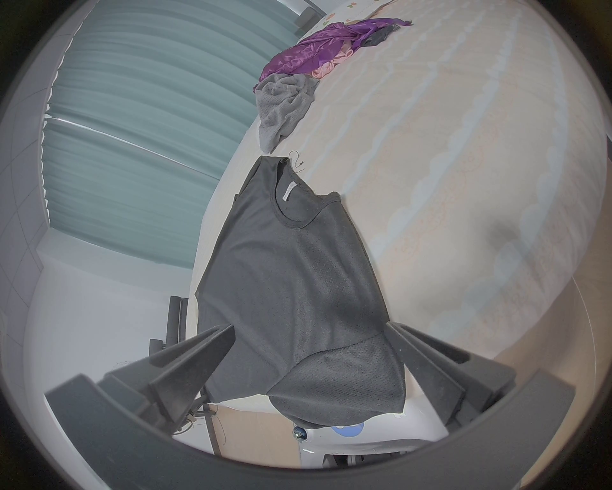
[request] distance camera the spot at pixel <328, 250>
I need it in cm. Number only.
[reply] 16.0
[request] How far from the camera would you say the spot at pixel <355, 268> is? I need it in cm. Number only.
[reply] 13.2
[request] Please verify whether the lens is less than 400 centimeters from the spot at pixel <190, 222>. Yes or no?
[reply] yes
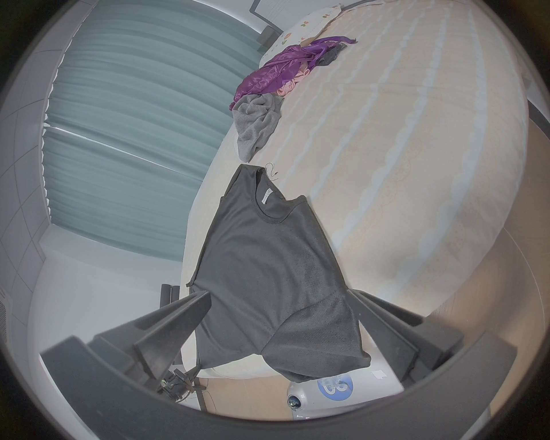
[request] distance camera the spot at pixel <265, 228>
I need it in cm. Number only.
[reply] 27.4
[request] How far from the camera would you say the spot at pixel <253, 99> is? I need it in cm. Number only.
[reply] 37.1
[request] Please verify whether the lens is less than 30 centimeters from the spot at pixel <241, 150>. Yes or no?
[reply] no
